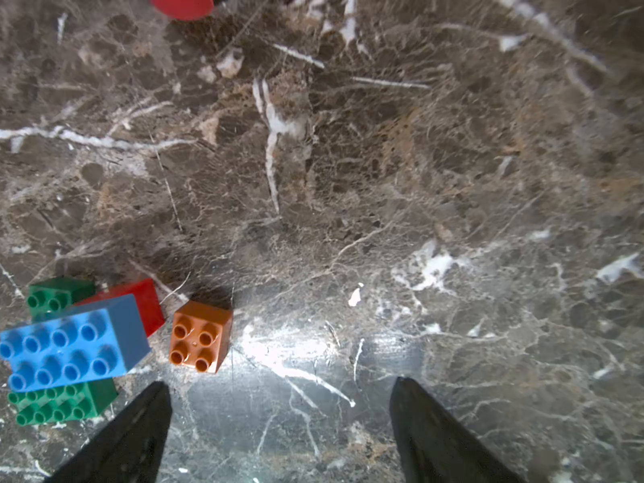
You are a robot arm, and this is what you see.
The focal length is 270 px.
Where does the orange brick seen at (200, 336) sit laterally compared with the fingertips?
[A] 0.050 m left
[B] 0.050 m right
A

Find: distance between gripper tips and the red brick seen at (147, 301).
[A] 0.252 m
[B] 0.122 m
B

Distance the end effector must still advance to draw level with the orange brick seen at (200, 336)?
[A] 0.115 m
[B] 0.057 m
B

